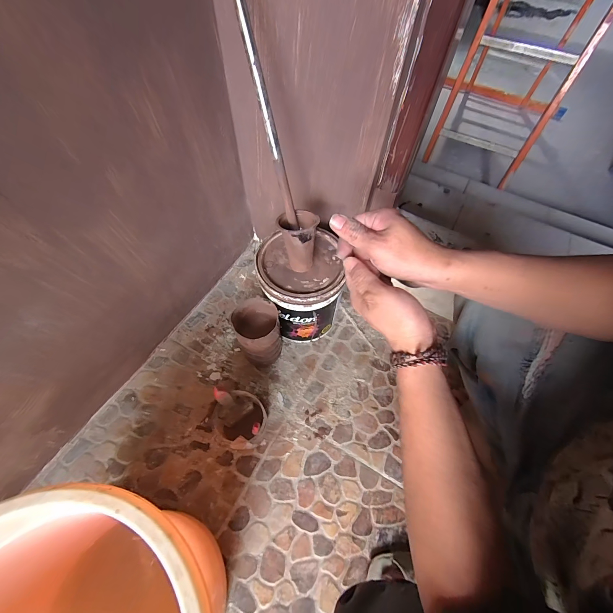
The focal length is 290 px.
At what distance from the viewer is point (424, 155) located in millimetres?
1434

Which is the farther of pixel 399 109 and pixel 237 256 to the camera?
pixel 237 256

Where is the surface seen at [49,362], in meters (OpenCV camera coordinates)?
(-0.410, 0.089, 0.454)

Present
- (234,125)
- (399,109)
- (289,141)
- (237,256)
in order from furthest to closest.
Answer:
(237,256), (234,125), (289,141), (399,109)

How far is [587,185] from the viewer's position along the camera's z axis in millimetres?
1564

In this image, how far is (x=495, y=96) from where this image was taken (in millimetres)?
1913

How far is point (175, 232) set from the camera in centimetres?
55.8

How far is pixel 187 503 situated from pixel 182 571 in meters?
0.310

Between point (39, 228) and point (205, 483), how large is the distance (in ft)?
1.590

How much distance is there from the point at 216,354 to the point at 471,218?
82.9 cm

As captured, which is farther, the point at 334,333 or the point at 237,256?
the point at 237,256

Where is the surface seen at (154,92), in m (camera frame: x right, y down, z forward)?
(-0.217, -0.305, 0.407)

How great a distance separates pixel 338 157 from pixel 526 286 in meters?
0.372

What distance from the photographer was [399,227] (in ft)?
0.898

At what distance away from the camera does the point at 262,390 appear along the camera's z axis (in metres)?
0.616

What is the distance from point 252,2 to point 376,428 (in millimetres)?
735

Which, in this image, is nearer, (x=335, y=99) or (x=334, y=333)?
(x=335, y=99)

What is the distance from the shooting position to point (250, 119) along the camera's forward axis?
1.751ft

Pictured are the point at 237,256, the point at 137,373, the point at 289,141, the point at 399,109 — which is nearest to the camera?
the point at 399,109

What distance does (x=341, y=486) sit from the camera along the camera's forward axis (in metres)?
0.532

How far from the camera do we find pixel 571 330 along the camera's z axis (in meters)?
0.285

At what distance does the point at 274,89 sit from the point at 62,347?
54.1 centimetres

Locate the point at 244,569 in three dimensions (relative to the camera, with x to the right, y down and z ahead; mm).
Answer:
(-102, 433, 470)
